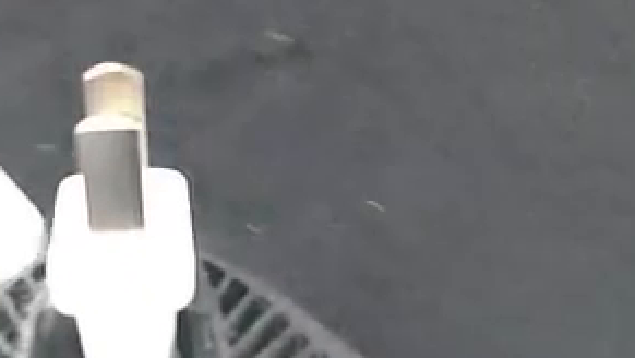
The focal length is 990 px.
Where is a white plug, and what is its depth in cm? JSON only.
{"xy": [121, 258], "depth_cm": 11.0}
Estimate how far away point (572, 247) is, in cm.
18.7
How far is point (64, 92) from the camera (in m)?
0.19
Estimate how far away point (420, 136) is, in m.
0.19
